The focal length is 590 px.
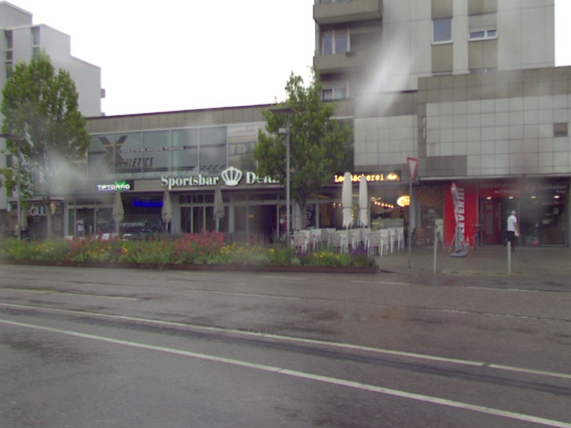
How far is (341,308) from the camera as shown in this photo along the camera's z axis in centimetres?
1048

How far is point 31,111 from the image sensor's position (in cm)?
3221

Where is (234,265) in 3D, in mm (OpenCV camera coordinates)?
(-1541, 1550, 18400)

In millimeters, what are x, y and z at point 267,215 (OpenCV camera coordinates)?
(-1452, 117, 48796)

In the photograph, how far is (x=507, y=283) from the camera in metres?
14.4

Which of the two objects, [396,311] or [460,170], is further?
[460,170]

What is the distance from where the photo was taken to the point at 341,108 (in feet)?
105

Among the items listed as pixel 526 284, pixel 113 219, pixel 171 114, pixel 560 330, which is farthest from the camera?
pixel 171 114

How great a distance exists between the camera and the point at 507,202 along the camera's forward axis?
92.5 ft

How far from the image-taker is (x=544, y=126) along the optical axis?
25293 millimetres

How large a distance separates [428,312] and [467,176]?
17.8m

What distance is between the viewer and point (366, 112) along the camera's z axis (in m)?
30.6

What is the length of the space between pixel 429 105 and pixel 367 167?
4.89m

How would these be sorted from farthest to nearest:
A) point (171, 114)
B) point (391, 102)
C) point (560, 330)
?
point (171, 114), point (391, 102), point (560, 330)

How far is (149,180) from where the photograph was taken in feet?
118

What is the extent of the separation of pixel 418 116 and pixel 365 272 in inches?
496

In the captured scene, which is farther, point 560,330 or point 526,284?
point 526,284

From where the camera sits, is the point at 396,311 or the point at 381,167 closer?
the point at 396,311

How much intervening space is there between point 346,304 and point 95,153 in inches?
1167

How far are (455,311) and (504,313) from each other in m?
0.78

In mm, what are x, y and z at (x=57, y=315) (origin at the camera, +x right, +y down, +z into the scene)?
(-3894, 1694, 10292)

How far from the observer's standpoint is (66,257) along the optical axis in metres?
22.9

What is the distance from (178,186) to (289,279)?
1930 centimetres
